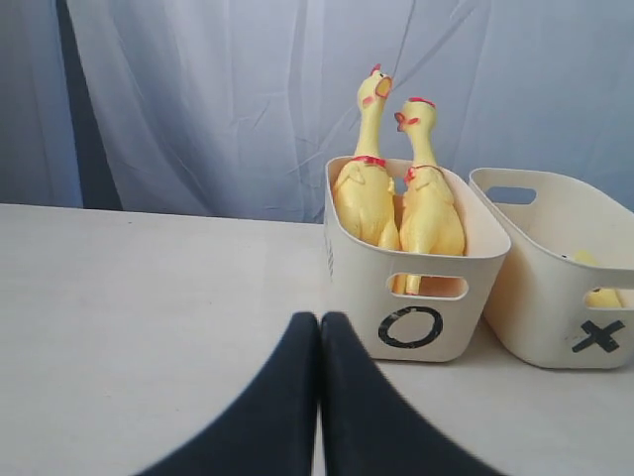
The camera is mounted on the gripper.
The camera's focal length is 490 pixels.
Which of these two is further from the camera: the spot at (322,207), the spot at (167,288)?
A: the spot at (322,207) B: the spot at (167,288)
A
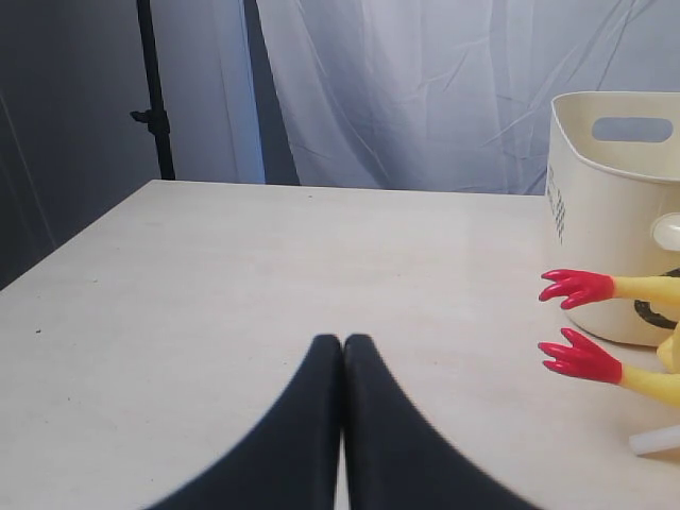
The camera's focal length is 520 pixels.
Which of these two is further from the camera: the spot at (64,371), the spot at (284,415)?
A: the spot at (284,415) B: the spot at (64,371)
B
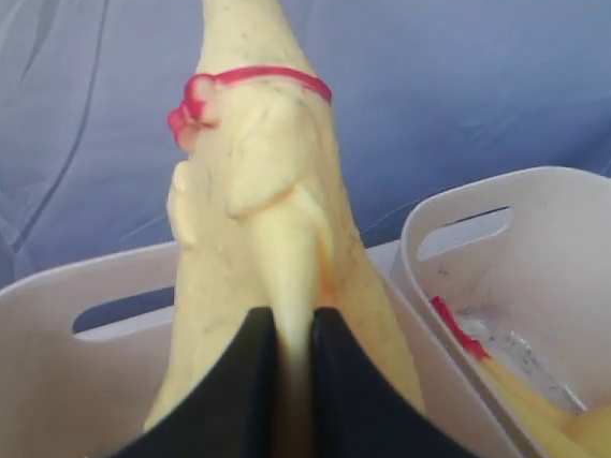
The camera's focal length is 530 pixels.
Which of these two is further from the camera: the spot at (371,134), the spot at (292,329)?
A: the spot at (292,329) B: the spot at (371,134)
B
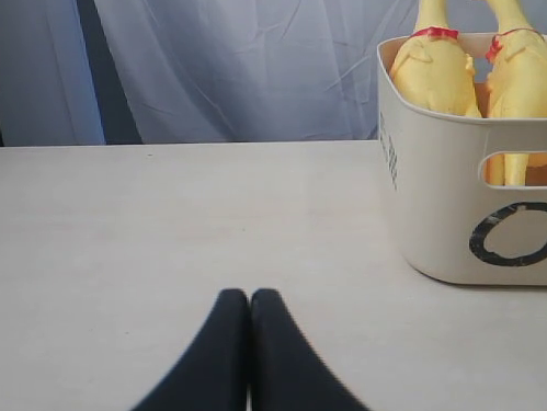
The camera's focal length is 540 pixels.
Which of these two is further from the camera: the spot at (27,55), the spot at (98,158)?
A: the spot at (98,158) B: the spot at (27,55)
B
